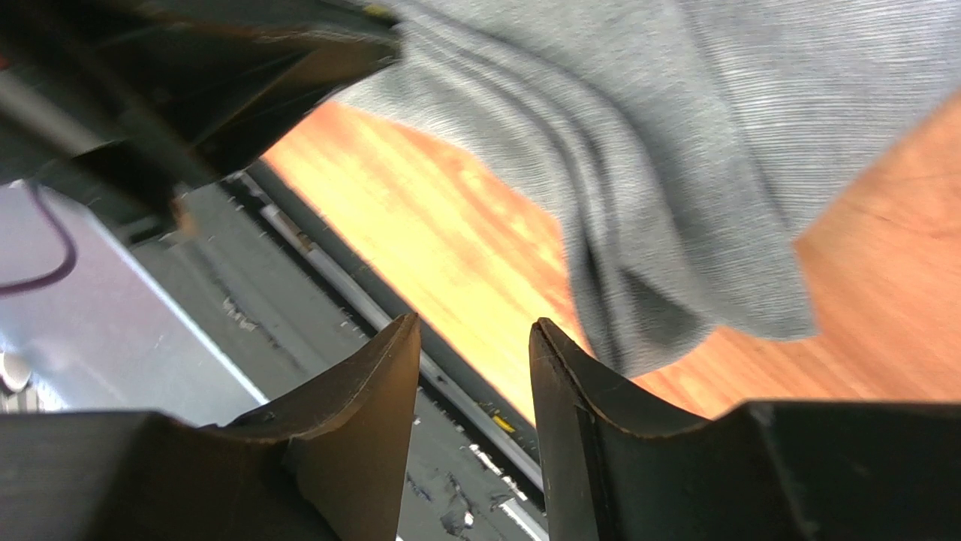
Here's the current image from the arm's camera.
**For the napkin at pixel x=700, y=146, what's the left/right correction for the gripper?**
Right: 2.7 inches

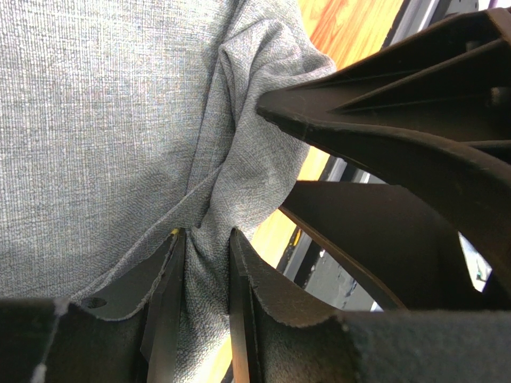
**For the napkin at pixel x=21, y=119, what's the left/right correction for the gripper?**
Left: 2.2 inches

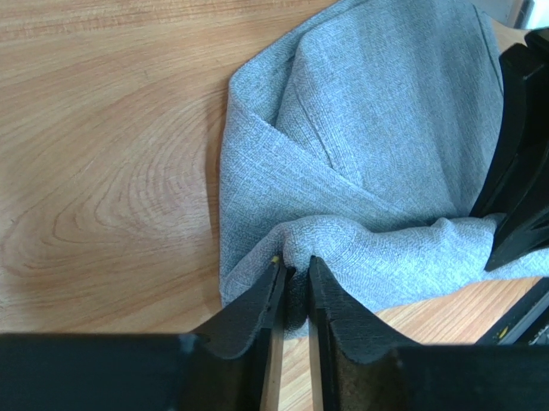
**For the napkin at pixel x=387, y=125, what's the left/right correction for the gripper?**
Right: 1.9 inches

